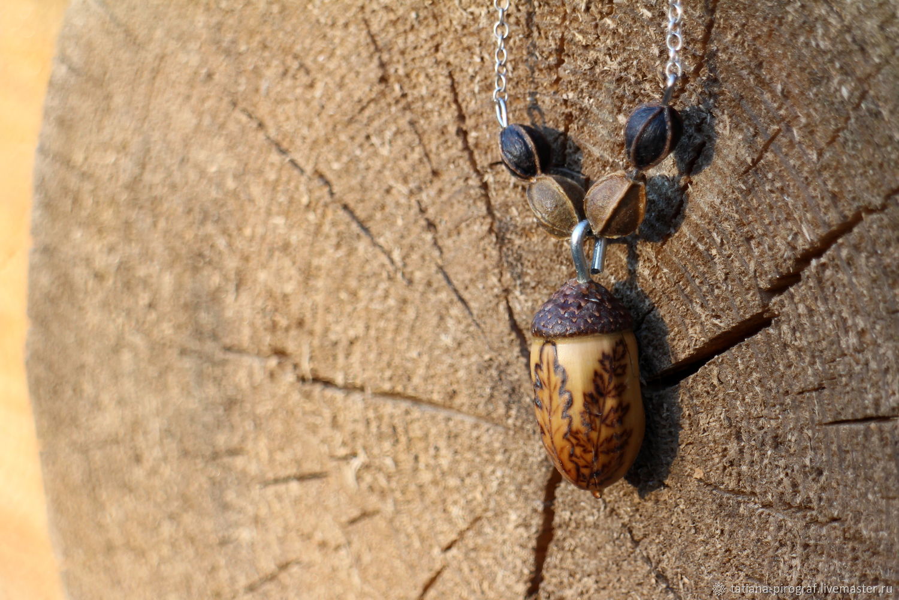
Query: Would the acorn pendant go between two walls 3 cm apart? Yes or no?
Result: Yes.
Query: How far off is the textured acorn cap at (581, 312) from the metal loop at (579, 253)? Answer in a sentence.
Result: The 3D distance between the metal loop at (579, 253) and the textured acorn cap at (581, 312) comes to 0.9 cm.
Query: What is the maximum extent of the acorn pendant? Answer in a sentence.
Result: The overall length of the acorn pendant works out to 3.3 cm.
